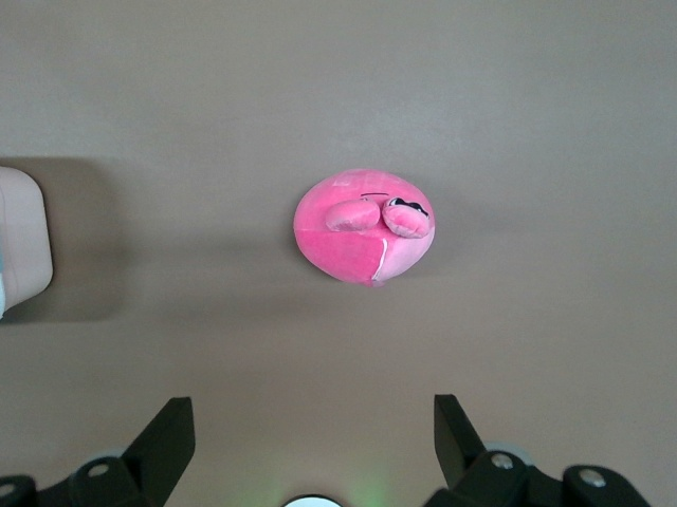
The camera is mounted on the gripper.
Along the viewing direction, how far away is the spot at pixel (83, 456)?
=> 27.7 inches.
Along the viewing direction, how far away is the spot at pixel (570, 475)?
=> 3.9 inches.
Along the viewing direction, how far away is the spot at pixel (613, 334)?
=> 26.0 inches.
